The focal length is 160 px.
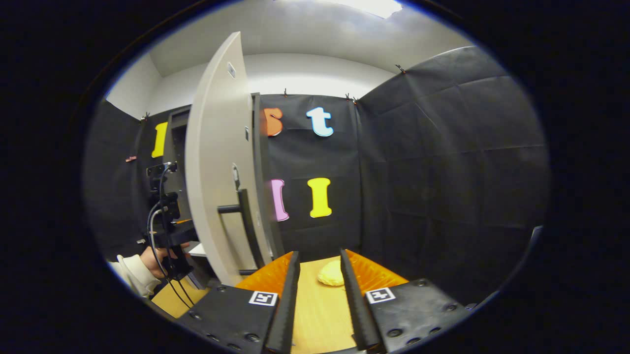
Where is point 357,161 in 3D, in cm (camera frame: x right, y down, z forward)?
(28.2, -15.5, 104.3)

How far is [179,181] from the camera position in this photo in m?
0.375

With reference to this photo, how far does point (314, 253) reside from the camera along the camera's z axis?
0.977m

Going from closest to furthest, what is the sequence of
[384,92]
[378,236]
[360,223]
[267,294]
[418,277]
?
[267,294] → [418,277] → [384,92] → [378,236] → [360,223]

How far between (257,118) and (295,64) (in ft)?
4.004

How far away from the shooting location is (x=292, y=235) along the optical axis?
37.08 inches

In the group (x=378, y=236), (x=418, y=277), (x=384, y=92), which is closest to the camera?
(x=418, y=277)

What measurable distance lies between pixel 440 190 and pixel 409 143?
282mm

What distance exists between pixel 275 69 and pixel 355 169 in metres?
1.178

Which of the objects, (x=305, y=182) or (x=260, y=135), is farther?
(x=305, y=182)

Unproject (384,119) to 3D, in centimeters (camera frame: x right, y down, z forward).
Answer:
(38.1, -39.0, 76.0)

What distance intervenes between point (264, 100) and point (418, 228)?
47.55 inches

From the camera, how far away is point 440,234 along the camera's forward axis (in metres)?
0.461

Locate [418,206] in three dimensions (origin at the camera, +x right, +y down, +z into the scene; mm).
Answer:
(462, 129, 595)

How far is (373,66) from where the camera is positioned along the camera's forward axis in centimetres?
132.3

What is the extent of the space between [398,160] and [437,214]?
0.355 m

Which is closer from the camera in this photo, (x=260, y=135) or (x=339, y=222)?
(x=260, y=135)

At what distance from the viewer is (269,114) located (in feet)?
2.884

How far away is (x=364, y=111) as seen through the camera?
921mm

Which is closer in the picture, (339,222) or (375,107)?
(375,107)

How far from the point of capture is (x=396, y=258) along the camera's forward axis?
70.2 cm

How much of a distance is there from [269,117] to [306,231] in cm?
85.2

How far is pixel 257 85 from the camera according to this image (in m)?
0.955
